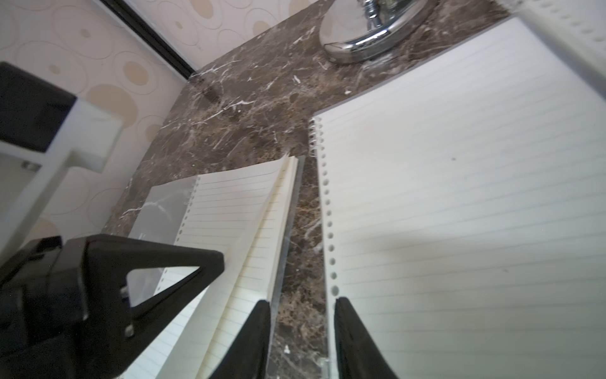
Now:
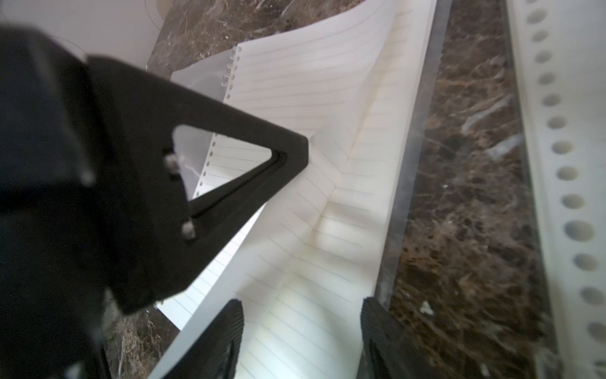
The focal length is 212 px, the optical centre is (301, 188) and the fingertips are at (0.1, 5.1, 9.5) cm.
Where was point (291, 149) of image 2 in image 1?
[209, 264]
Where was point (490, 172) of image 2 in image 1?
[314, 260]
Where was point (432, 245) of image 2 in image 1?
[291, 308]
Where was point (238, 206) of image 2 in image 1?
[168, 307]
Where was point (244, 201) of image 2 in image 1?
[173, 303]
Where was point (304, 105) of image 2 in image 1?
[234, 219]
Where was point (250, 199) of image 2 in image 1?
[178, 301]
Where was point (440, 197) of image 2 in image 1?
[295, 277]
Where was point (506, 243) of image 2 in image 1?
[319, 301]
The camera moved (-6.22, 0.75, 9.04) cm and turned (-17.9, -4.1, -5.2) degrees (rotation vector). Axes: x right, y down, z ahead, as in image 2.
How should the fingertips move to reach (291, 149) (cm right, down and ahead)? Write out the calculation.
Match in image 1: (209, 264)
Lens distortion: small
Without the rotation = (209, 264) rotated by (17.9, 4.1, 5.2) degrees = (228, 187)
Parallax in x = 228 - 291 = -63 px
Pixels from centre = 228 - 301 = -73 px
Depth = (focal length × move right - pixels from centre × move ahead) / parallax = (212 × (-6.22) - (-73) × 9.04) / (-63) = (-1318.64 - (-659.92)) / (-63) = -658.72 / (-63) = 10.5 cm
Right of the camera = (x - centre x) × depth / focal length = (291 - 301) × 10.5 / 212 = -0.5 cm
Down from the camera = (y - centre y) × depth / focal length = (149 - 188) × 10.5 / 212 = -1.9 cm
Offset = (right, down, depth) - fingertips = (-0.5, -1.9, 10.5) - (0.1, 5.1, 9.5) = (-0.6, -7.0, 1.0) cm
Would the fingertips close on that exact spot? no
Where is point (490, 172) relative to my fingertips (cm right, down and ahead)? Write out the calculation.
Match in image 1: (314, 260)
Lens distortion: small
Without the rotation = (314, 260) rotated by (17.9, 4.1, 5.2) degrees = (325, 193)
Parallax in x = 325 - 490 = -165 px
Pixels from centre = 325 - 301 = 24 px
Depth = (focal length × move right - pixels from centre × move ahead) / parallax = (212 × (-6.22) - 24 × 9.04) / (-165) = (-1318.64 - 216.96) / (-165) = -1535.6 / (-165) = 9.3 cm
Right of the camera = (x - centre x) × depth / focal length = (490 - 301) × 9.3 / 212 = 8.3 cm
Down from the camera = (y - centre y) × depth / focal length = (172 - 188) × 9.3 / 212 = -0.7 cm
Offset = (right, down, depth) - fingertips = (8.3, -0.7, 9.3) - (0.1, 5.1, 9.5) = (8.2, -5.8, -0.2) cm
Would the fingertips close on that exact spot? no
